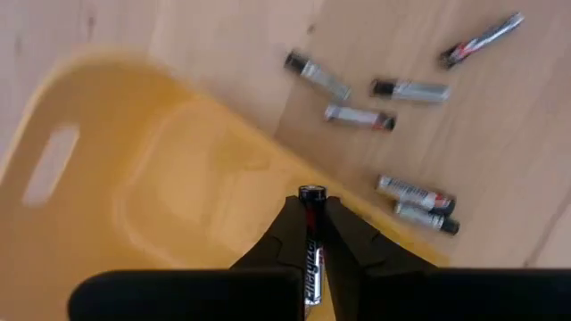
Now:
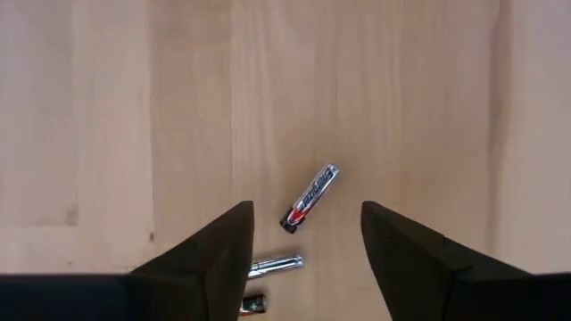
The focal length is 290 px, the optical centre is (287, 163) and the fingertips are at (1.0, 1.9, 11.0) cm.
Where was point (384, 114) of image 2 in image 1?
out of view
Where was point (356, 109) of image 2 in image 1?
out of view
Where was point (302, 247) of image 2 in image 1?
[447, 86]
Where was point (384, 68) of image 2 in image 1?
out of view
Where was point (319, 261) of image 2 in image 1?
[452, 106]
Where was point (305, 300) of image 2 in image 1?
[424, 137]
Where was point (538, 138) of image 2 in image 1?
out of view
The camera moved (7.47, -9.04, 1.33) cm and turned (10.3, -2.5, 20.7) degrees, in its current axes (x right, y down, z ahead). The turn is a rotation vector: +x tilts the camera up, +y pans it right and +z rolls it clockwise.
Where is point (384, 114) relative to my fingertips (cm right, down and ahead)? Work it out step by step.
Same point in image 1: out of view, so can't triangulate
Depth by eye ≈ 15.2 cm
Right of the camera = (x − centre x) × depth ÷ focal length = (384 − 287) × 15.2 ÷ 290 = 5.1 cm
Down from the camera = (y − centre y) × depth ÷ focal length = (114 − 163) × 15.2 ÷ 290 = -2.6 cm
From the fingertips = (right, down, depth) − fingertips = (5.1, -2.6, 15.2) − (1.0, 1.9, 11.0) = (4.1, -4.5, 4.2) cm
Between the fingers? no
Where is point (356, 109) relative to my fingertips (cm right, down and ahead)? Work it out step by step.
Same point in image 1: out of view, so can't triangulate
Depth by eye ≈ 15.3 cm
Right of the camera = (x − centre x) × depth ÷ focal length = (356 − 287) × 15.3 ÷ 290 = 3.6 cm
Down from the camera = (y − centre y) × depth ÷ focal length = (109 − 163) × 15.3 ÷ 290 = -2.8 cm
From the fingertips = (right, down, depth) − fingertips = (3.6, -2.8, 15.3) − (1.0, 1.9, 11.0) = (2.6, -4.7, 4.3) cm
Between the fingers? no
